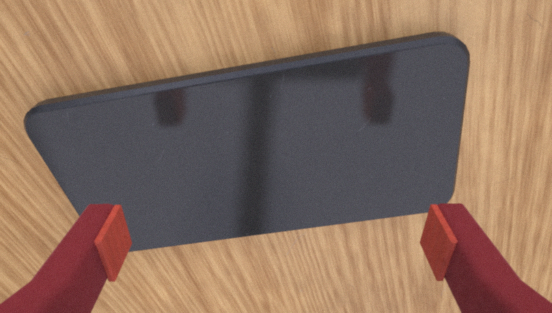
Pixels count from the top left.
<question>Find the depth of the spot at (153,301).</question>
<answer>20.1 cm</answer>
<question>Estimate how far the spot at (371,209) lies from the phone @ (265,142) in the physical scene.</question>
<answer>5.4 cm</answer>
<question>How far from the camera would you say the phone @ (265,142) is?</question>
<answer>13.5 cm</answer>
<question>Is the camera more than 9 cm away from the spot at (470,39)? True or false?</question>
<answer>True</answer>
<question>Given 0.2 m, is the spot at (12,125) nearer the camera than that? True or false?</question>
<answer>True</answer>
